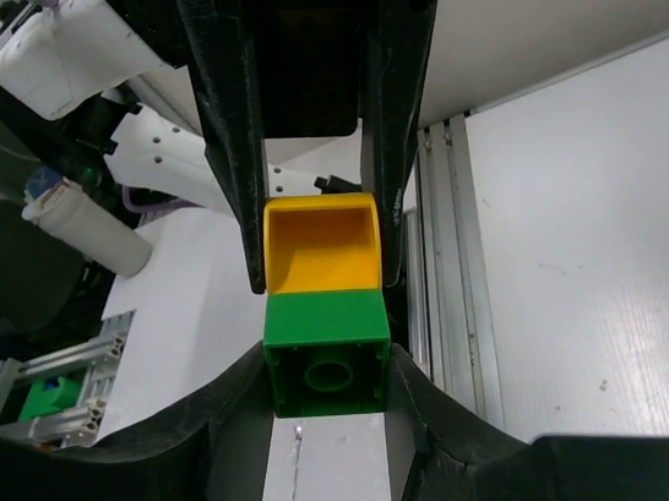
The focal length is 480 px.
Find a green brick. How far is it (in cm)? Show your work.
Pixel: (326, 337)
Edge pixels: (265, 356), (389, 350)
Size in pixels = sqrt((389 - 265)^2 + (356 - 350)^2) = 124 px
Physical size ≈ 3.2 cm
Depth = focal length * physical size / size in pixels = 480 * 3.2 / 124 = 12.4 cm
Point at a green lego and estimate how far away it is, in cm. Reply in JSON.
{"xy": [53, 395], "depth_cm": 79.4}
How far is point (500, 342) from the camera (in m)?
0.455
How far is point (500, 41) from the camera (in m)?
0.601
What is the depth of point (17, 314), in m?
1.738
